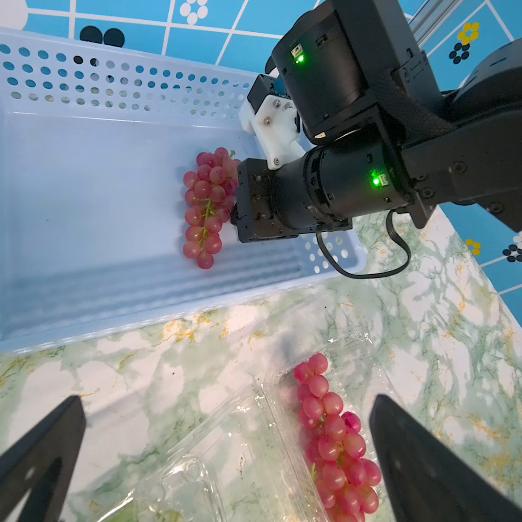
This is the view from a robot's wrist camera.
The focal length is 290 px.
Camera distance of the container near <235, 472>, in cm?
25.7
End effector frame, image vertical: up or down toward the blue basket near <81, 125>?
up
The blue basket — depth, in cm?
33.6
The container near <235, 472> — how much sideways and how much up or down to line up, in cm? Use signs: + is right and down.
1.2, 19.5
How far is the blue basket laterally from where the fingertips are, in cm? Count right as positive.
-16.1
